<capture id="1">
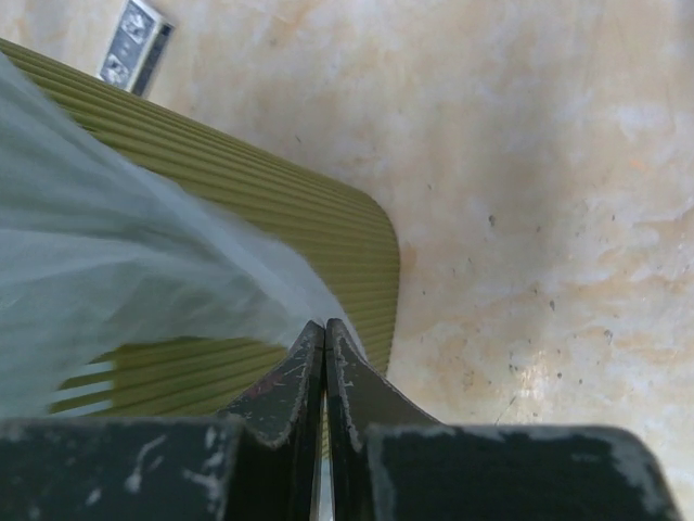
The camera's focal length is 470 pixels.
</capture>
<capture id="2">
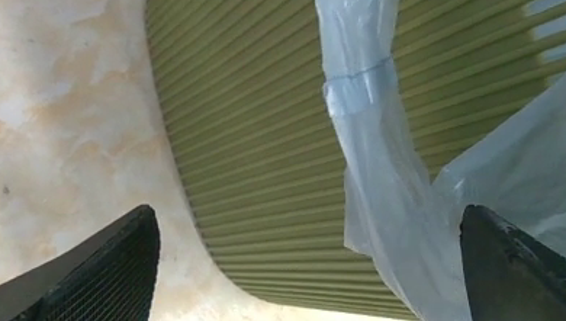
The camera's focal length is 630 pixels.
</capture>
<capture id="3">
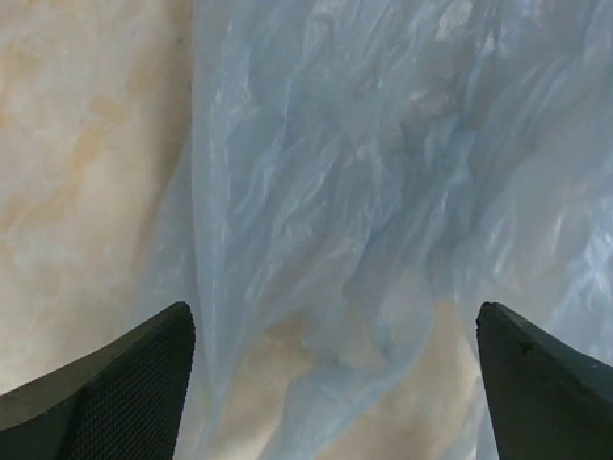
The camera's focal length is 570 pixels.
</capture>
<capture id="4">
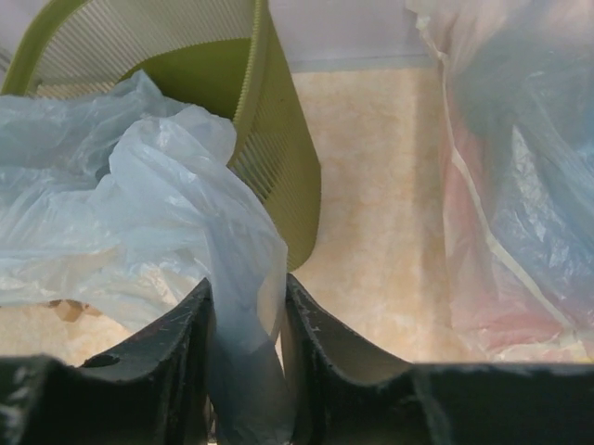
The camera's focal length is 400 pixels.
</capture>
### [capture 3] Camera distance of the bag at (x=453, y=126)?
0.233 m

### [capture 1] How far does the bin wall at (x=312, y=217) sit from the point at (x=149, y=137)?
0.090 m

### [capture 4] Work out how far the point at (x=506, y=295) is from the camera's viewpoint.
0.303 m

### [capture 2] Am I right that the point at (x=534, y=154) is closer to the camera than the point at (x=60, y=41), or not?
yes

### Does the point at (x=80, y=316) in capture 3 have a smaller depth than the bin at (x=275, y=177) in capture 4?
yes

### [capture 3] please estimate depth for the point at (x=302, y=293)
0.225 m

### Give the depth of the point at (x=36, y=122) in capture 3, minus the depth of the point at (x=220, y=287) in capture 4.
0.080 m

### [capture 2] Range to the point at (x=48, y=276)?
0.102 m

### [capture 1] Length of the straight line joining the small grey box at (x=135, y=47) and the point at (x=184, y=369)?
0.390 m

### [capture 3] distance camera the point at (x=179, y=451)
0.220 m

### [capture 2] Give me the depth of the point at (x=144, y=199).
0.286 m

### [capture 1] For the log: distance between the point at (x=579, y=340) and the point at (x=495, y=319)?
0.044 m

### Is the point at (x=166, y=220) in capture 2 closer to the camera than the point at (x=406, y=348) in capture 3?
no

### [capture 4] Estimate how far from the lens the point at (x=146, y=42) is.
0.422 m

